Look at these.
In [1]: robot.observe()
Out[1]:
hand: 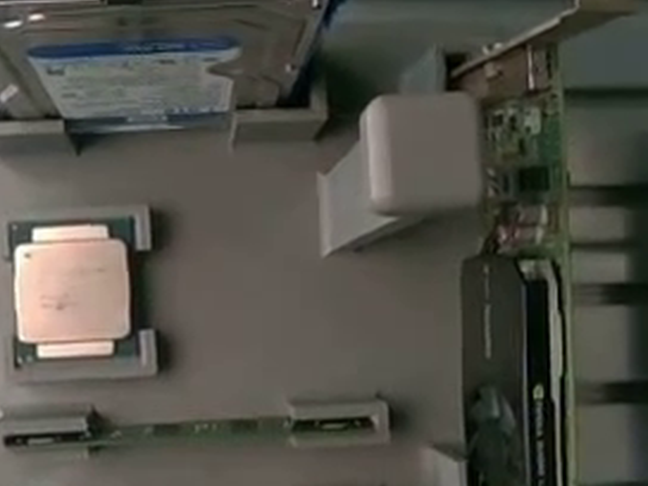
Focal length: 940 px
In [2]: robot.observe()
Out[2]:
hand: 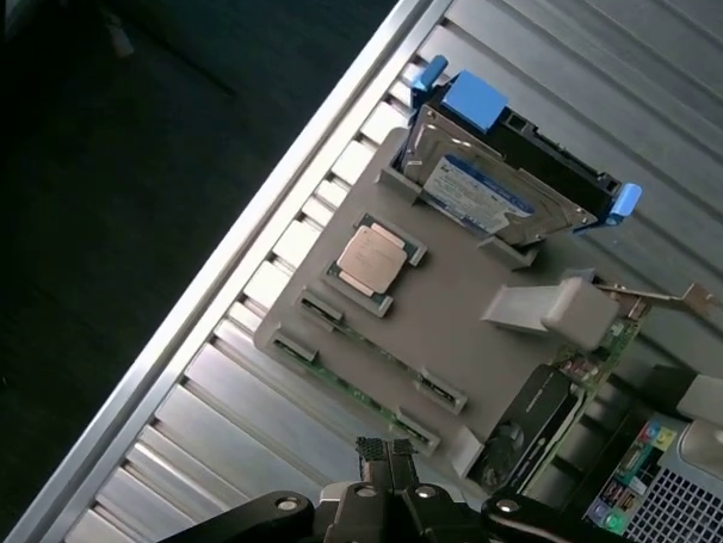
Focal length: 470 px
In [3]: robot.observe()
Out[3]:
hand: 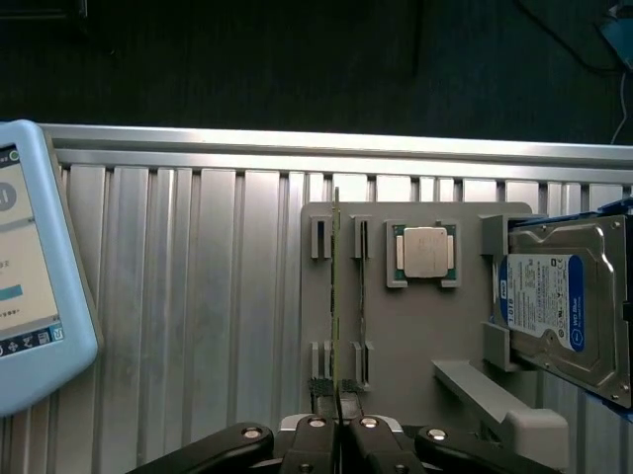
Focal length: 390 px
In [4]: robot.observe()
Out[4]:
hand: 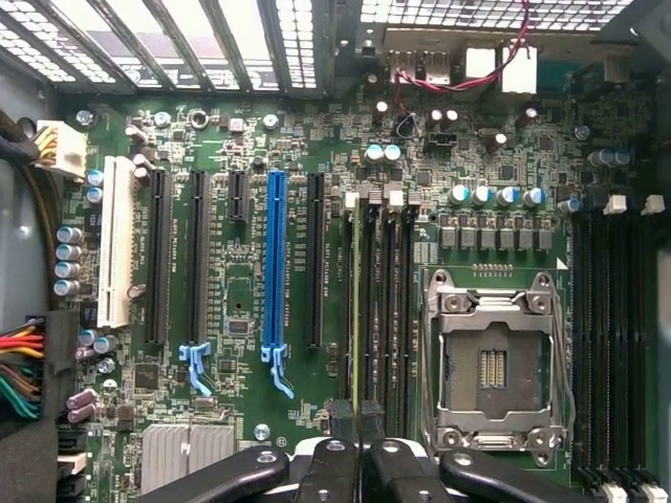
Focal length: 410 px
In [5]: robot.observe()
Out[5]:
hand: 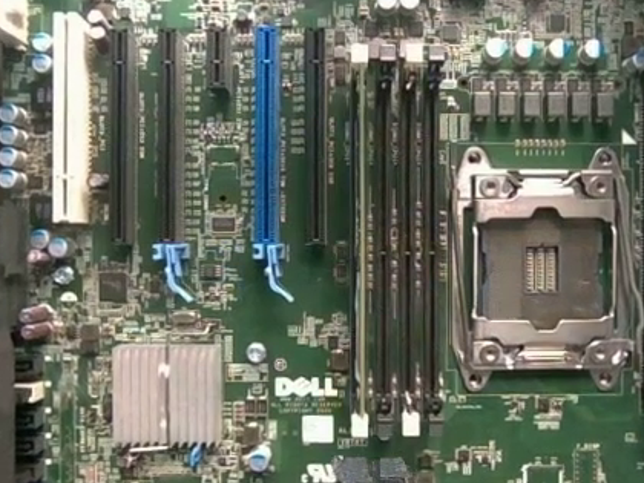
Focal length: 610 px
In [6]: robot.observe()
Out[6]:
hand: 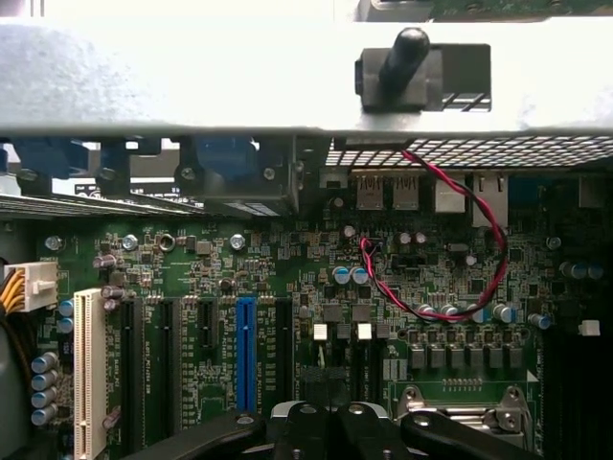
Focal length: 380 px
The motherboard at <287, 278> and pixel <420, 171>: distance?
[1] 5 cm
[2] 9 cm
[2] 9 cm
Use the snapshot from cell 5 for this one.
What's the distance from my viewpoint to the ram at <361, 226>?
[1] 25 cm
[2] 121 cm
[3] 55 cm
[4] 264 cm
[1] 25 cm
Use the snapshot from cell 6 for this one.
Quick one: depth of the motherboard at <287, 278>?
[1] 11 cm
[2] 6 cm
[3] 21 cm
[3] 21 cm
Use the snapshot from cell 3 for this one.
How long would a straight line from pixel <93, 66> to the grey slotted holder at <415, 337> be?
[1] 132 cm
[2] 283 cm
[1] 132 cm
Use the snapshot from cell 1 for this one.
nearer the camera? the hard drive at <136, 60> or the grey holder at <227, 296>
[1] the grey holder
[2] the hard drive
[2] the hard drive
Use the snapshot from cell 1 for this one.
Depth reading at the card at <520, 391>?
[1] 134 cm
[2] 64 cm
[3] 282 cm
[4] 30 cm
[4] 30 cm
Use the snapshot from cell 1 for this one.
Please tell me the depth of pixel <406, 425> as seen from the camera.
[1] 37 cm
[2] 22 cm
[1] 37 cm
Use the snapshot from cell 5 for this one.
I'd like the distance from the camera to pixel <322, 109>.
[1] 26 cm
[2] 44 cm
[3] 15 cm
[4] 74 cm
[1] 26 cm
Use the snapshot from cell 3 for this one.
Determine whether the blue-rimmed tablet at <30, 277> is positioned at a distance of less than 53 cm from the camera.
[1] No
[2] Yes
[2] Yes
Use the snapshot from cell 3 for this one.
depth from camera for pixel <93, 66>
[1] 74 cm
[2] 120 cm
[2] 120 cm
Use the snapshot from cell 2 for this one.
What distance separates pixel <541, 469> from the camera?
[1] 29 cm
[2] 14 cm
[1] 29 cm
